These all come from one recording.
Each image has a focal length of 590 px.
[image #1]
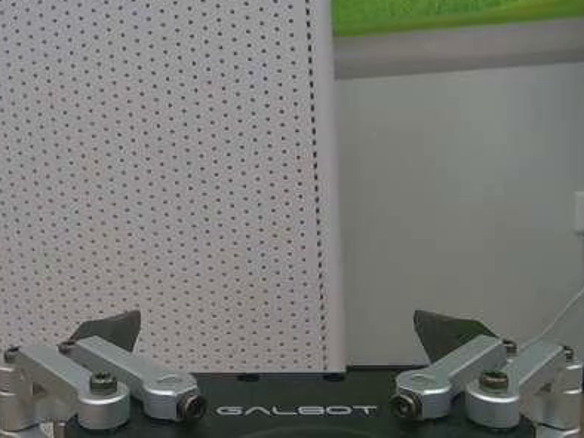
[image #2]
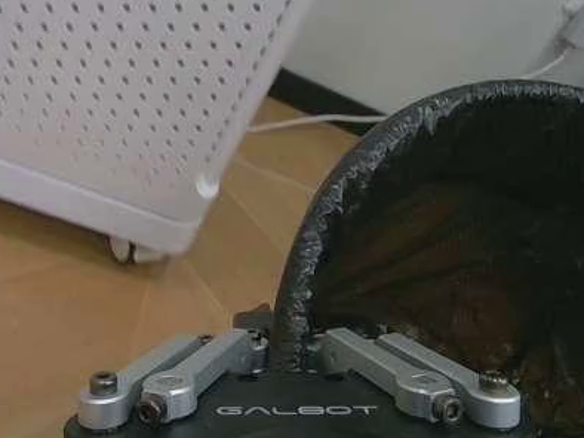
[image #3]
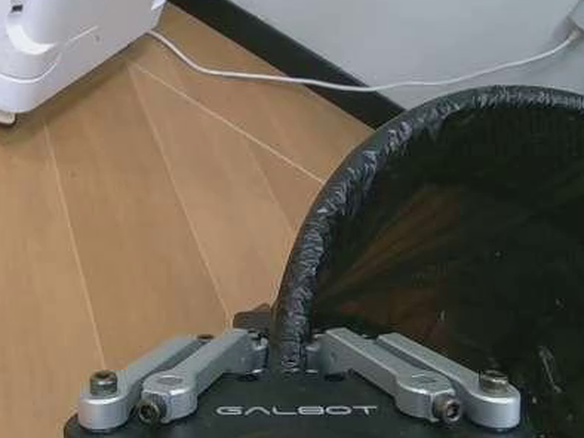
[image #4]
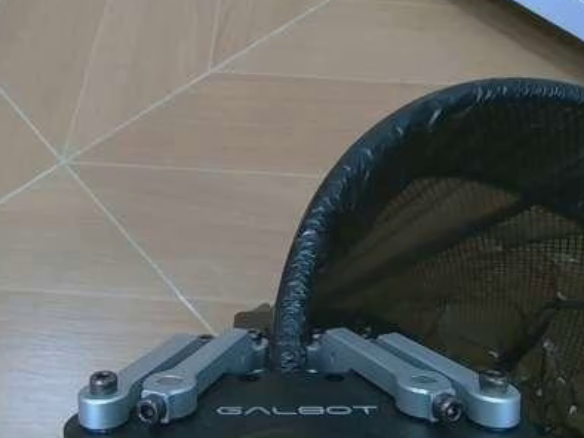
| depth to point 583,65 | 28.1 in |
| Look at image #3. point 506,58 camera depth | 36.1 in |
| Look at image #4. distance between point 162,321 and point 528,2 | 20.9 in |
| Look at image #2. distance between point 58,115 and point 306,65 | 24.4 in |
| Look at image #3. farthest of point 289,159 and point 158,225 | Point 289,159 |
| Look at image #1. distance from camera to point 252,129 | 27.3 in |
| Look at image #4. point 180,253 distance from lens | 20.6 in |
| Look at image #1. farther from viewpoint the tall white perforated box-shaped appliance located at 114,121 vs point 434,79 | Point 434,79 |
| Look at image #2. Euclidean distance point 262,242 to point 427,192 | 19.9 in |
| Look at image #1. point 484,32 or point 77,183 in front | Point 77,183 |
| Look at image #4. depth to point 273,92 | 25.0 in |
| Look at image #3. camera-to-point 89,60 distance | 25.8 in |
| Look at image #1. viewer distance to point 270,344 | 29.9 in |
